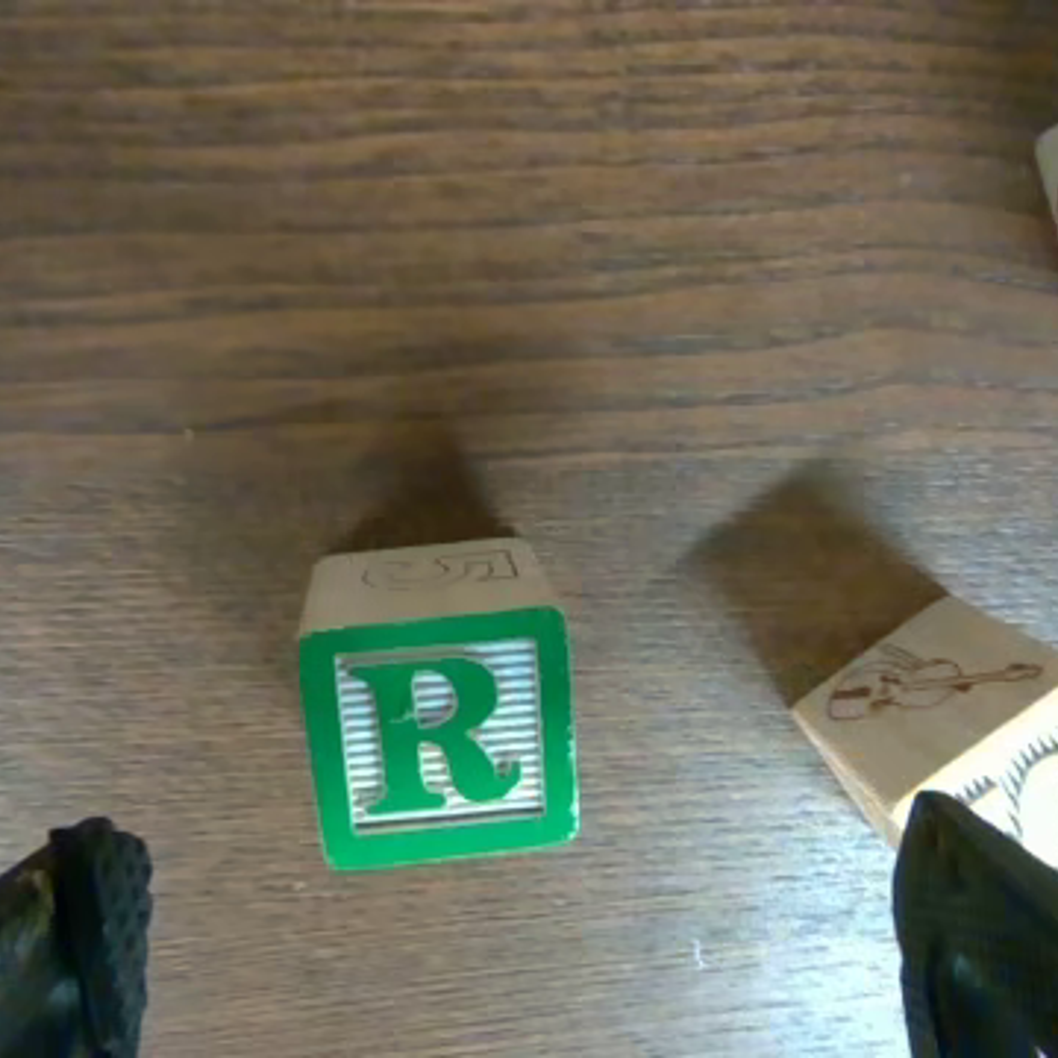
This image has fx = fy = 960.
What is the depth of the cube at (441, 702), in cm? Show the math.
Real size ≈ 2.9 cm
Edge pixels: (307, 716), (567, 690)
Size in pixels = √((567 − 307)² + (716 − 690)²) = 261 px
Distance = focal length × real size / size in pixels = 960 × 2.9 / 261 = 10.7 cm
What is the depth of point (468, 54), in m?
0.121
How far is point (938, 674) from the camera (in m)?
0.130
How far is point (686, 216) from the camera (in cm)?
12.9
